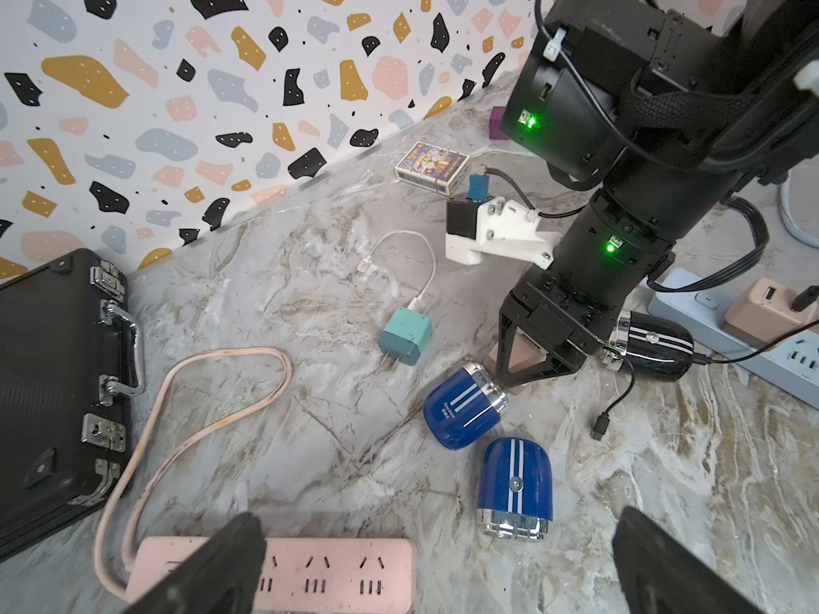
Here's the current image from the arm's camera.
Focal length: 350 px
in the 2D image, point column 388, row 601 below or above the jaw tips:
Below.
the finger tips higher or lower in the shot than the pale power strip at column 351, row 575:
Higher.
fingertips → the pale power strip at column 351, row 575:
21 centimeters.
